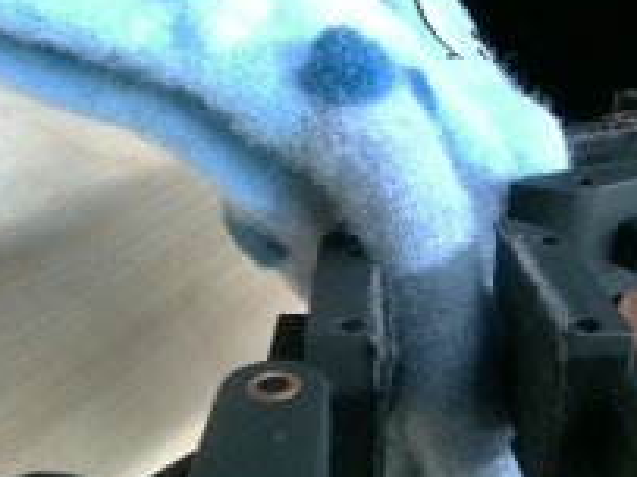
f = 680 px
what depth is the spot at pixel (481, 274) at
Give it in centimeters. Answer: Around 9.1 cm.
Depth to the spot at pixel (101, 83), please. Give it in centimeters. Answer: Around 8.7 cm.
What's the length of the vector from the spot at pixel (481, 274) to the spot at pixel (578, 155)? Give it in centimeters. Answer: Around 5.5 cm.
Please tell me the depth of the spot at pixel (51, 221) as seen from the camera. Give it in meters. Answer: Around 0.169 m.
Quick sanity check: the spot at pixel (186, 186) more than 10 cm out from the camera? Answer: Yes.
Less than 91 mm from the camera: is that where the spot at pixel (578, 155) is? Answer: No.
